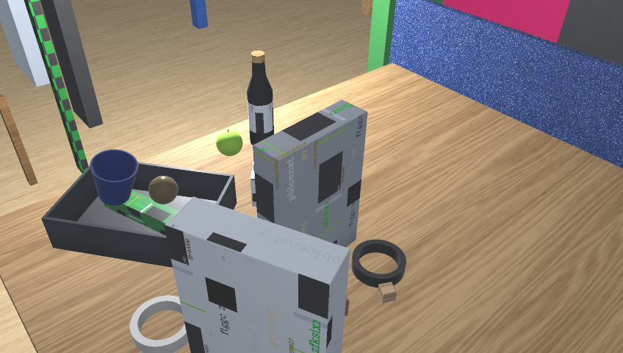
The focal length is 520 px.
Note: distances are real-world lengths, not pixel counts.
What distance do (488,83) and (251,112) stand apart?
661 mm

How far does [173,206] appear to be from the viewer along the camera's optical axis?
108.5 cm

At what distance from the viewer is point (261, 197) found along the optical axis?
809 mm

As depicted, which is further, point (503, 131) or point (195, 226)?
point (503, 131)

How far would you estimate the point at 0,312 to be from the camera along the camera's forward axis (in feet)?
5.935

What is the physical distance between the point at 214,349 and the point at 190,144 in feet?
2.199

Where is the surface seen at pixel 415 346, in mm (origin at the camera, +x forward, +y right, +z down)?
(828, 166, 270)

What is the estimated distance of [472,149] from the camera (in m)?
1.276

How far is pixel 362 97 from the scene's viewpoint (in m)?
1.478

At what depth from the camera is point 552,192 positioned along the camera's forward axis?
1.147 meters

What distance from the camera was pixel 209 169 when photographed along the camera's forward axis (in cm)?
119.4

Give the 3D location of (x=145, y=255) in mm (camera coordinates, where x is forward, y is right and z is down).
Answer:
(948, -302, 144)

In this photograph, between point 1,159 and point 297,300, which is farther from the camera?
point 1,159

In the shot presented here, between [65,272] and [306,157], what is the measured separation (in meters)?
0.510

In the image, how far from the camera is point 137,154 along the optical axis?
2.580 meters

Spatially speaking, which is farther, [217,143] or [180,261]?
[217,143]

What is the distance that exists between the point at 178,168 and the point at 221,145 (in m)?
0.160

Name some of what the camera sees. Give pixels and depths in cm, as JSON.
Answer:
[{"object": "bottle", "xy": [259, 101], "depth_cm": 119.2}, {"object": "cube", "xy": [386, 292], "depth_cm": 88.4}]
